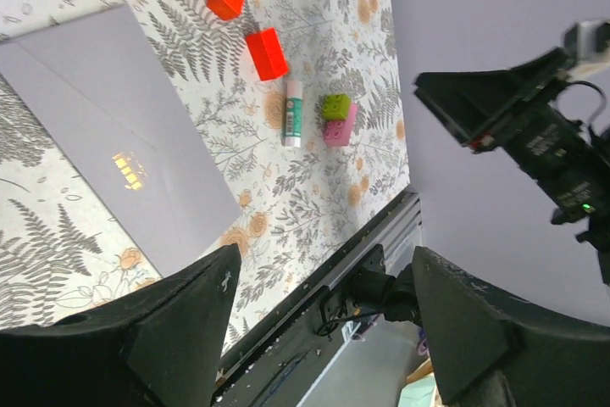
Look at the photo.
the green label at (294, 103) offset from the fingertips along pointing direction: 12.1 inches
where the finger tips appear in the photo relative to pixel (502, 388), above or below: above
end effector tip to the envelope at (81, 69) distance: 10.0 inches
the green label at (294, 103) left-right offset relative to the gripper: 1.7 inches to the left
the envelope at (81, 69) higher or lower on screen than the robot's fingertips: higher
